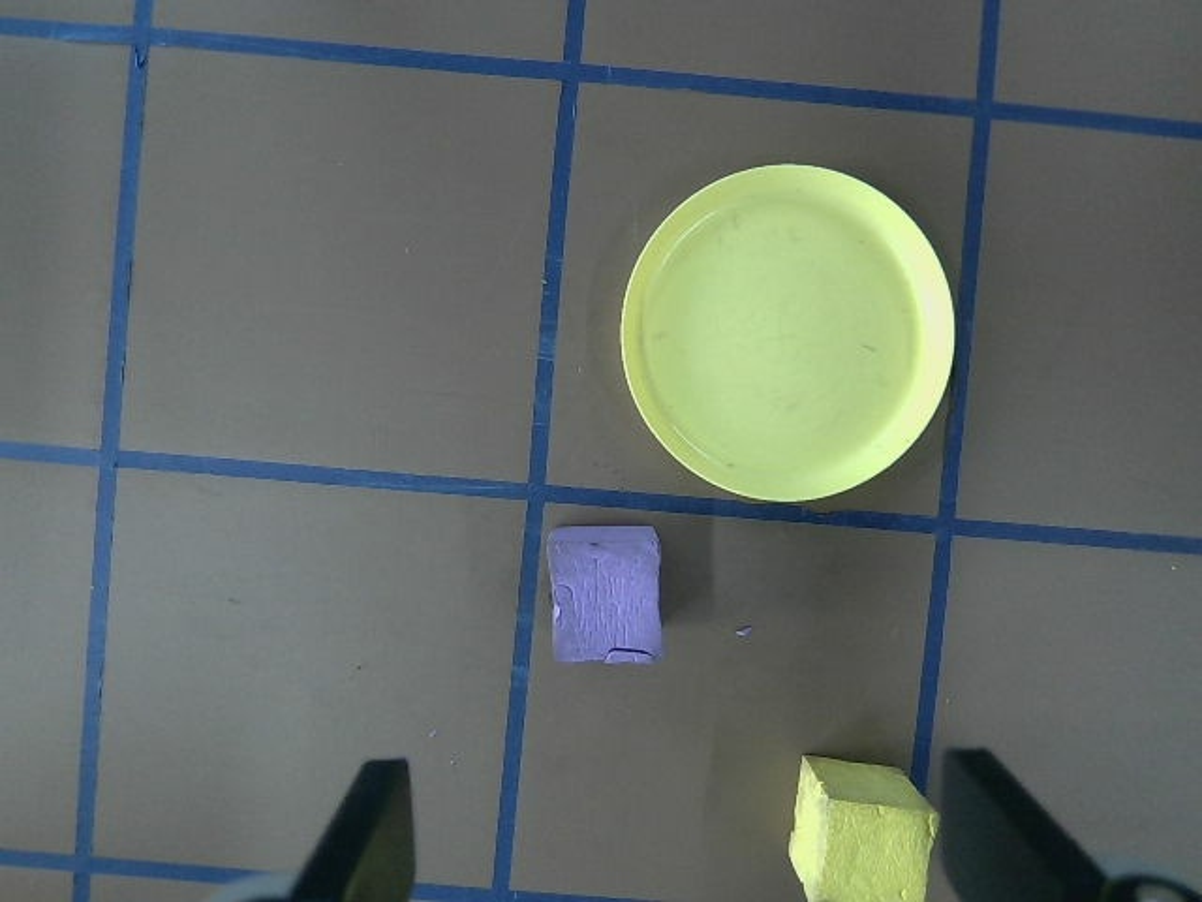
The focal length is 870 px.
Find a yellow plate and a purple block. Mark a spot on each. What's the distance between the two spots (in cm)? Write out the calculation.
Yellow plate: pixel (789, 337), depth ≈ 49.9 cm
Purple block: pixel (605, 594), depth ≈ 46.9 cm
Difference in the image plane ≈ 17.8 cm
Depth difference = 49.9 − 46.9 = 3.0 cm
Distance = √(difference in the image plane² + depth difference²) = √(17.8² + 3.0²) = 18.1 cm
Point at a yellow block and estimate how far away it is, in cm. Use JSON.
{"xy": [861, 827], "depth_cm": 45.0}
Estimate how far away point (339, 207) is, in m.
0.495
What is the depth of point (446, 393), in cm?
50.0
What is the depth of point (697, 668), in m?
0.507
